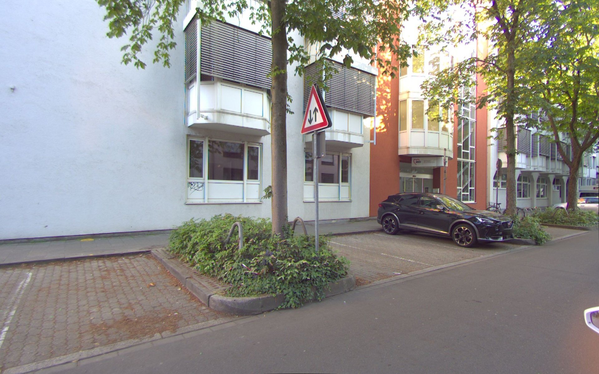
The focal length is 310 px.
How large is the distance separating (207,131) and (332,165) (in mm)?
7812

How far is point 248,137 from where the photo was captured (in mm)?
11091

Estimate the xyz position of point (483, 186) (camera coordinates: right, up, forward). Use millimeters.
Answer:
(13623, 166, 23055)

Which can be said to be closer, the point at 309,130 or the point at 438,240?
the point at 309,130

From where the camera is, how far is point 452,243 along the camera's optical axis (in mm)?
9341

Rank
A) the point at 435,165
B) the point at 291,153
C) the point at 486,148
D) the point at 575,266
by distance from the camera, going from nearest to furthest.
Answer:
the point at 575,266 < the point at 291,153 < the point at 435,165 < the point at 486,148

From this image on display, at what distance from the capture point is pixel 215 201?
10.3 metres

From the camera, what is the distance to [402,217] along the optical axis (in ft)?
35.6

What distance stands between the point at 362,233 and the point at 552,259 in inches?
204

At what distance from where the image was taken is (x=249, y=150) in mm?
13932

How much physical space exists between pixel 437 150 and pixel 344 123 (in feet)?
22.8

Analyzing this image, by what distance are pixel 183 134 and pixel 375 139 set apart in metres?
9.61

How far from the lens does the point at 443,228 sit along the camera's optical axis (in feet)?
31.4

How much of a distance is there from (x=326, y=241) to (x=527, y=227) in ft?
23.0

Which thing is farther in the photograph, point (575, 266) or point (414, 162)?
point (414, 162)

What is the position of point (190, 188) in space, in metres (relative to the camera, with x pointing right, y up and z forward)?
(-3.60, 0.04, 9.96)

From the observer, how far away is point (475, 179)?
22.4 meters

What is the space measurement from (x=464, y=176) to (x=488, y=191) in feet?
8.76

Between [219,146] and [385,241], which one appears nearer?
[385,241]

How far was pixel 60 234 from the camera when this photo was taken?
789 cm

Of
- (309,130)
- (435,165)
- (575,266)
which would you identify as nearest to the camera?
(309,130)

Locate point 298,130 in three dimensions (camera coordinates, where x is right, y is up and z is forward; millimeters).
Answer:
(-51, 986, 5389)

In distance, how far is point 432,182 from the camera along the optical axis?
19553 mm
